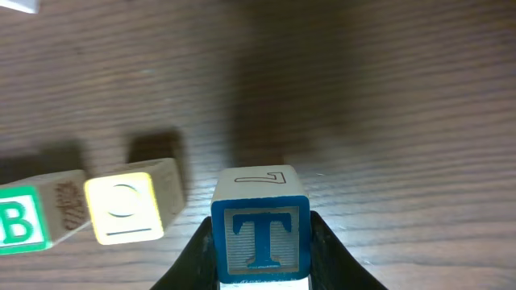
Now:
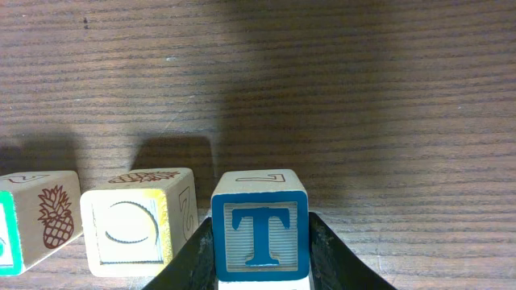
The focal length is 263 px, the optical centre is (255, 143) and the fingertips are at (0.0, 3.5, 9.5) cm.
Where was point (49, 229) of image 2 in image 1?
[67, 215]
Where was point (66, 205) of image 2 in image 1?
[77, 196]
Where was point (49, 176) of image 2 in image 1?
[62, 174]
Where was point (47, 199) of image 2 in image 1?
[62, 191]
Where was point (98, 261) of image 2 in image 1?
[105, 233]
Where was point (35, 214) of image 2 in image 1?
[54, 203]
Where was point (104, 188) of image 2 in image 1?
[102, 176]
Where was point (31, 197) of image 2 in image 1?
[50, 190]
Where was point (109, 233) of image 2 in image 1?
[110, 210]
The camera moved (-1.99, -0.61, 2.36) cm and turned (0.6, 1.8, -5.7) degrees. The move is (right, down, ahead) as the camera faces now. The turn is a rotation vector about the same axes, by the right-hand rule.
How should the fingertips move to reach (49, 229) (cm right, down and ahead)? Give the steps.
Same point in image 1: (67, 215)
Lens distortion: small
Corrected for the turn = (67, 215) rotated by (-0.6, -1.8, 5.7) degrees = (47, 200)
Disparity in y = 200 - 229 = -29 px
Pixels from centre = 200 - 143 = 57 px
Depth = (focal length * move down - pixels from centre * move ahead) / disparity = (263 * (-0.61) - 57 * 2.36) / (-29) = (-160.43 - 134.52) / (-29) = -294.95 / (-29) = 10.2 cm
Right of the camera = (x - centre x) * depth / focal length = (49 - 255) * 10.2 / 263 = -8.0 cm
Down from the camera = (y - centre y) * depth / focal length = (229 - 143) * 10.2 / 263 = 3.3 cm
Offset = (right, down, depth) - fingertips = (-8.0, 3.3, 10.2) - (0.0, 3.5, 9.5) = (-8.0, -0.2, 0.7) cm
Between the fingers? no
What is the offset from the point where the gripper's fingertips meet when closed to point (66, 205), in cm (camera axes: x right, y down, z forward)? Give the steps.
Same point in image 1: (77, 196)
Lens distortion: small
Corrected for the turn = (77, 196) rotated by (-0.6, -1.8, 5.7) degrees = (60, 181)
Disparity in y = 181 - 205 = -24 px
Pixels from centre = 181 - 143 = 38 px
Depth = (focal length * move down - pixels from centre * move ahead) / disparity = (263 * (-0.61) - 38 * 2.36) / (-24) = (-160.43 - 89.68) / (-24) = -250.11 / (-24) = 10.4 cm
Right of the camera = (x - centre x) * depth / focal length = (66 - 255) * 10.4 / 263 = -7.5 cm
Down from the camera = (y - centre y) * depth / focal length = (205 - 143) * 10.4 / 263 = 2.5 cm
Offset = (right, down, depth) - fingertips = (-7.5, 2.5, 10.4) - (0.0, 3.5, 9.5) = (-7.5, -1.0, 0.9) cm
Between the fingers? no
